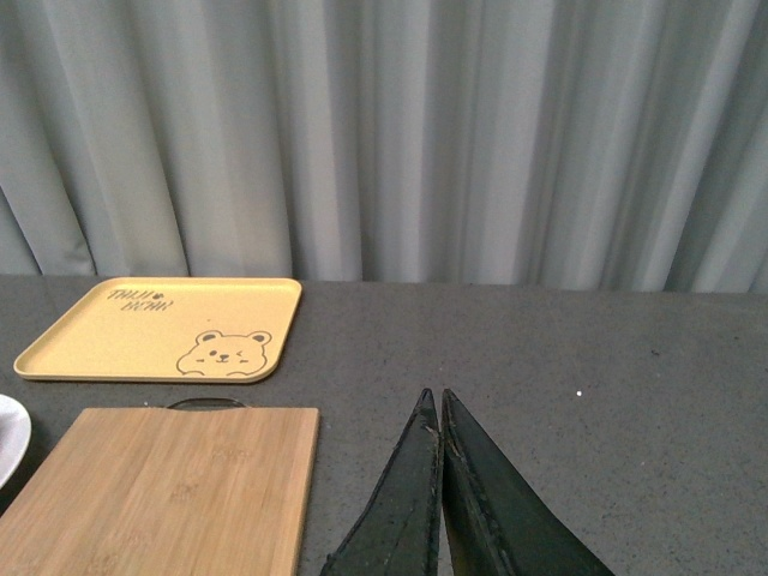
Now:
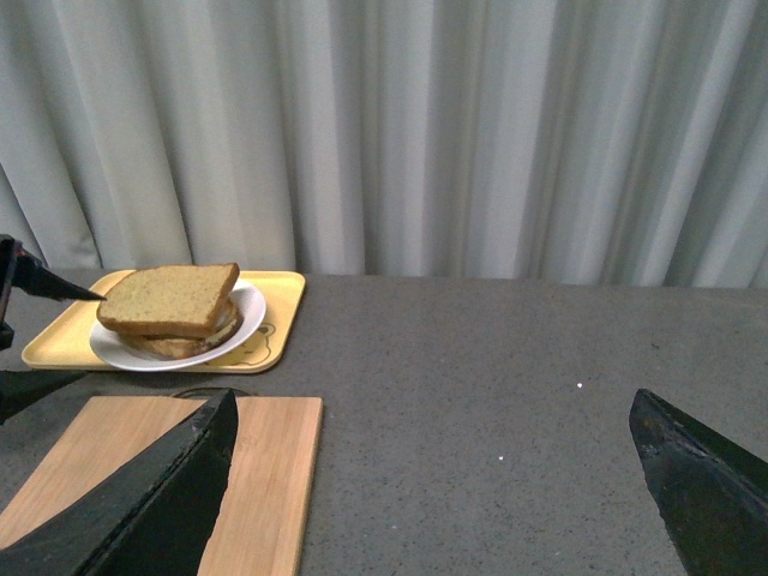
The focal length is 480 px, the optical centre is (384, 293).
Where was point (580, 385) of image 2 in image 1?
[579, 394]
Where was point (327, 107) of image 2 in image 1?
[322, 112]
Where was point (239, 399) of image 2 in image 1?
[234, 410]
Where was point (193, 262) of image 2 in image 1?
[189, 268]
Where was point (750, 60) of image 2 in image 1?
[749, 64]
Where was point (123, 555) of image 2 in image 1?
on the gripper
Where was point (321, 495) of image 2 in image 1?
[317, 508]
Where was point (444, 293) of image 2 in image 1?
[442, 299]
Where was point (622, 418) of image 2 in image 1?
[621, 427]
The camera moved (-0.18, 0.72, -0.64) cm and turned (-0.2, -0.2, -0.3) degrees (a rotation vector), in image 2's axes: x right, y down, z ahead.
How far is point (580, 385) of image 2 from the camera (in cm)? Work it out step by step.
Match in image 1: (579, 394)
Lens distortion: small
Corrected for the turn = (579, 394) rotated by (0.2, 0.2, 0.3) degrees = (580, 393)
Disparity in y = 393 - 385 = 8 px, too small to triangulate
Depth by eye ≈ 52.3 cm
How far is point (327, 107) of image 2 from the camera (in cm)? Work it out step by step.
Match in image 1: (322, 112)
Lens distortion: small
Corrected for the turn = (322, 112) rotated by (0.2, 0.2, 0.3) degrees = (325, 110)
Disparity in y = 110 - 107 = 3 px, too small to triangulate
Depth by eye ≈ 62.7 cm
